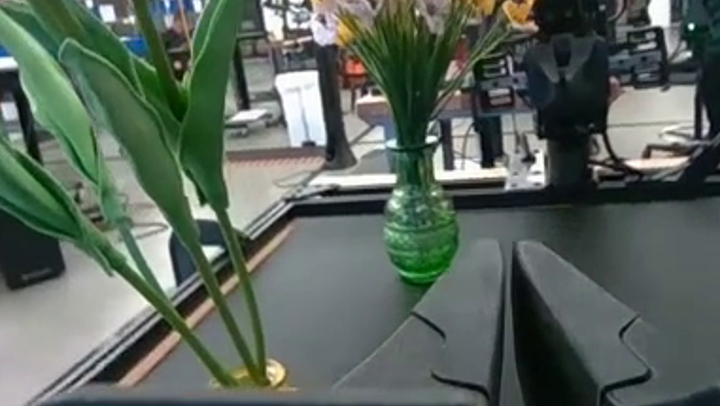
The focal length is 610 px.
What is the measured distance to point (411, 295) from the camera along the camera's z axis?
0.59 m

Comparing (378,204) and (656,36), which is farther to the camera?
(378,204)

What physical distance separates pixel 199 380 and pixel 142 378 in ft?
0.17

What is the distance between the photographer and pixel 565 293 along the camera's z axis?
0.08 m

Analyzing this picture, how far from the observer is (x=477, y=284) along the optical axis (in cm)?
8.3

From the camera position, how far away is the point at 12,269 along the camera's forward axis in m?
3.73

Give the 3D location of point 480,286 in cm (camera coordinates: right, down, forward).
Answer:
(1.7, 1.1, 8.2)

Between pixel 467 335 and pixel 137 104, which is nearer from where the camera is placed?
pixel 467 335

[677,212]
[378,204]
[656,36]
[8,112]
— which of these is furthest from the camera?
[8,112]

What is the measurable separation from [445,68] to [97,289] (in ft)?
11.09

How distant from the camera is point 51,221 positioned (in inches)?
9.04

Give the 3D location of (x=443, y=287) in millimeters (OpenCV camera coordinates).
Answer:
(11, 11, 83)

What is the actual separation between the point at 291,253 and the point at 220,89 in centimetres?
52.7

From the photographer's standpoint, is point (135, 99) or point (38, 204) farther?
point (38, 204)

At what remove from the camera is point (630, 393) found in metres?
0.06

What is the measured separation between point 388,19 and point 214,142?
0.30 meters

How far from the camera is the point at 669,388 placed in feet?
0.18

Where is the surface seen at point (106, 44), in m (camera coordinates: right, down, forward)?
(-0.073, -0.047, 0.190)

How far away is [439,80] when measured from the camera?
1.730ft

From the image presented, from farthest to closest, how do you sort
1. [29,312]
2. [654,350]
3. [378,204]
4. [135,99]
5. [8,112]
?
1. [8,112]
2. [29,312]
3. [378,204]
4. [135,99]
5. [654,350]

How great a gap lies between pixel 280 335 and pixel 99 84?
16.47 inches

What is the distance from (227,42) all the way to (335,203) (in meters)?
0.64

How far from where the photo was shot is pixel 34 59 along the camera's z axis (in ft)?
0.96
